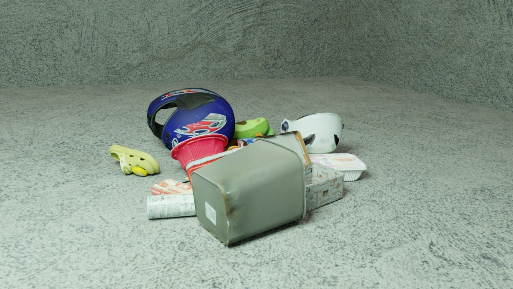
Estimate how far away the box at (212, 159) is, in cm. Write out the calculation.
Edges: (191, 183), (243, 146)
True size ≈ 19.7 cm
Apparent size = √((243 − 191)² + (183 − 146)²) = 64 px
Focal length ≈ 370 px
Depth = focal length × true size / apparent size = 370 × 19.7 / 64 = 113.9 cm
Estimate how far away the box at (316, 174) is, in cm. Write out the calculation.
Edges: (286, 132), (330, 203)
True size ≈ 24.6 cm
Apparent size = √((330 − 286)² + (203 − 132)²) = 84 px
Depth = focal length × true size / apparent size = 370 × 24.6 / 84 = 108.4 cm
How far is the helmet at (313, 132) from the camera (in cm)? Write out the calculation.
Edges: (280, 131), (342, 130)
True size ≈ 22.3 cm
Apparent size = √((342 − 280)² + (131 − 130)²) = 62 px
Depth = focal length × true size / apparent size = 370 × 22.3 / 62 = 133.1 cm
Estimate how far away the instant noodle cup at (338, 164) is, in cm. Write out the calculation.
Edges: (310, 154), (354, 180)
True size ≈ 17.2 cm
Apparent size = √((354 − 310)² + (180 − 154)²) = 51 px
Depth = focal length × true size / apparent size = 370 × 17.2 / 51 = 124.8 cm
